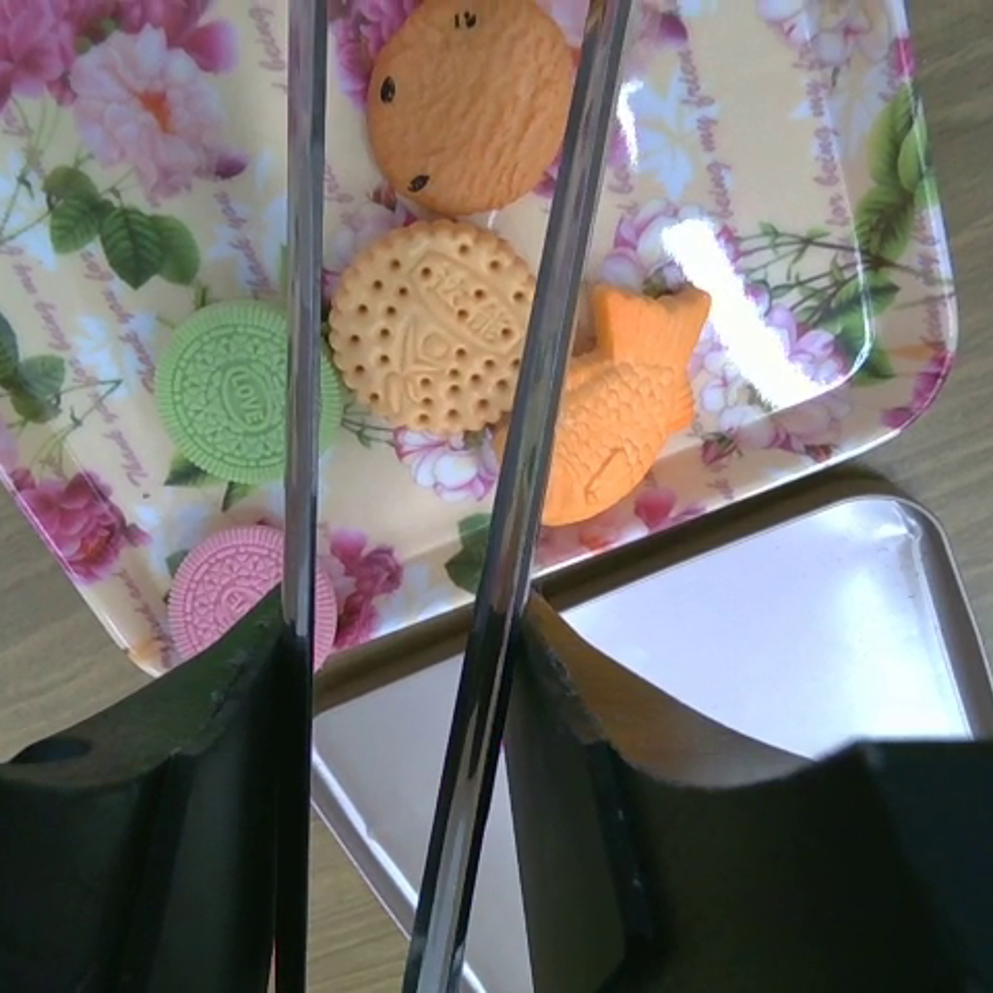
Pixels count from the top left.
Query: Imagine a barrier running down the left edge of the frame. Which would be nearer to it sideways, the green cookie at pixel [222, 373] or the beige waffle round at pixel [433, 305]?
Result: the green cookie
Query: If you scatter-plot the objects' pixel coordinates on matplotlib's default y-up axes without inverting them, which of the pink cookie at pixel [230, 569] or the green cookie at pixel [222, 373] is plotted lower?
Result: the green cookie
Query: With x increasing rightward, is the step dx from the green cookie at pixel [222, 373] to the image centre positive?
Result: yes
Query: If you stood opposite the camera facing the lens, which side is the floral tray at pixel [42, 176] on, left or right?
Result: right
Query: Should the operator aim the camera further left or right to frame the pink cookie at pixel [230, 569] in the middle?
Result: left
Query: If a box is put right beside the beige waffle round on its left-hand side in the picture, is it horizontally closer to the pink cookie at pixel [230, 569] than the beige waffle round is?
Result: yes
